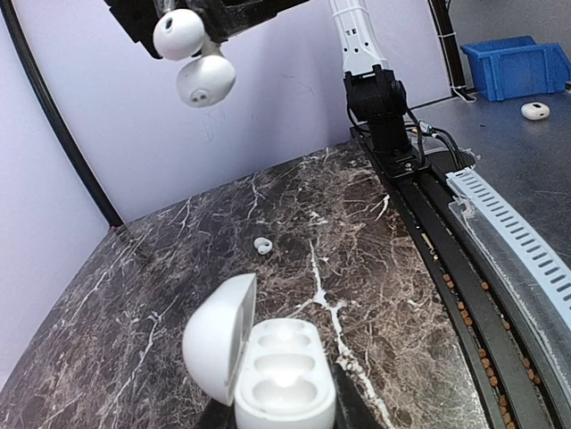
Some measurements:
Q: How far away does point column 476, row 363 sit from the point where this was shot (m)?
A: Looks like 0.175 m.
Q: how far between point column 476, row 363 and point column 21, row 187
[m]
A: Around 0.877 m.
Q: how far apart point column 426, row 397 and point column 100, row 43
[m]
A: Just about 0.899 m.
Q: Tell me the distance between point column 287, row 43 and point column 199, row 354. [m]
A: My estimate is 0.678 m.
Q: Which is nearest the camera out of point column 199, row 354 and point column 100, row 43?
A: Point column 199, row 354 is closer.
